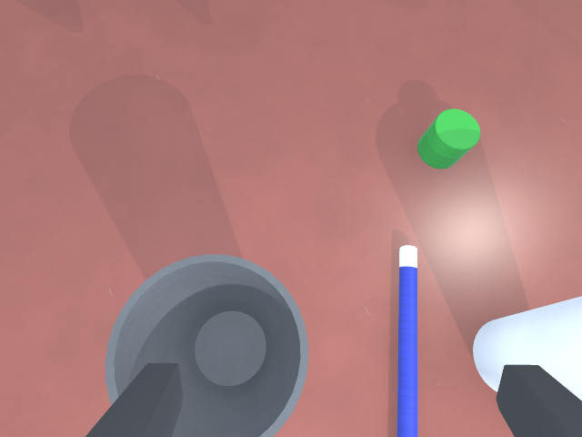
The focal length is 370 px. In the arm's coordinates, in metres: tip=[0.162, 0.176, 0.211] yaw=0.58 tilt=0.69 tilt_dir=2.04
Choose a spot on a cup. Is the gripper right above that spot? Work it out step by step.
Cup: at (215, 344)
Going straight down, the gripper lands at: (287, 355)
Error right in the picture ≈ -0.045 m
Error up in the picture ≈ 0.007 m
Picture right, in the arm's axes = (cos(yaw), sin(yaw)) = (cos(0.58), sin(0.58)) = (0.836, 0.548)
Picture up, in the arm's axes = (-sin(yaw), cos(yaw)) = (-0.548, 0.836)
Move = error right * picture right + error up * picture up = -0.045 * (0.836, 0.548) + 0.007 * (-0.548, 0.836) = (-0.041, -0.019) m
Target = tip + move = (0.162, 0.176) + (-0.041, -0.019) = (0.121, 0.157) m
Distance to move = sqrt((-0.041)^2 + (-0.019)^2) = 0.045 m
Lined up (within 0.02 m)? 0.045 >= 0.02, so no
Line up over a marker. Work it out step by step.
Marker: at (407, 343)
Going straight down, the gripper lands at: (287, 355)
Error right in the picture ≈ 0.076 m
Error up in the picture ≈ 0.008 m
Picture right, in the arm's axes = (cos(yaw), sin(yaw)) = (cos(0.58), sin(0.58)) = (0.836, 0.548)
Picture up, in the arm's axes = (-sin(yaw), cos(yaw)) = (-0.548, 0.836)
Move = error right * picture right + error up * picture up = 0.076 * (0.836, 0.548) + 0.008 * (-0.548, 0.836) = (0.059, 0.048) m
Target = tip + move = (0.162, 0.176) + (0.059, 0.048) = (0.221, 0.224) m
Distance to move = sqrt(0.059^2 + 0.048^2) = 0.076 m
Lined up before the move (within 0.02 m)? 0.076 >= 0.02, so no
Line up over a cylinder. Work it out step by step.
Cylinder: at (448, 138)
Going straight down, the gripper lands at: (287, 355)
Error right in the picture ≈ 0.110 m
Error up in the picture ≈ 0.144 m
Picture right, in the arm's axes = (cos(yaw), sin(yaw)) = (cos(0.58), sin(0.58)) = (0.836, 0.548)
Picture up, in the arm's axes = (-sin(yaw), cos(yaw)) = (-0.548, 0.836)
Move = error right * picture right + error up * picture up = 0.110 * (0.836, 0.548) + 0.144 * (-0.548, 0.836) = (0.013, 0.181) m
Target = tip + move = (0.162, 0.176) + (0.013, 0.181) = (0.175, 0.357) m
Distance to move = sqrt(0.013^2 + 0.181^2) = 0.181 m
Lined up before the move (within 0.02 m)? 0.181 >= 0.02, so no
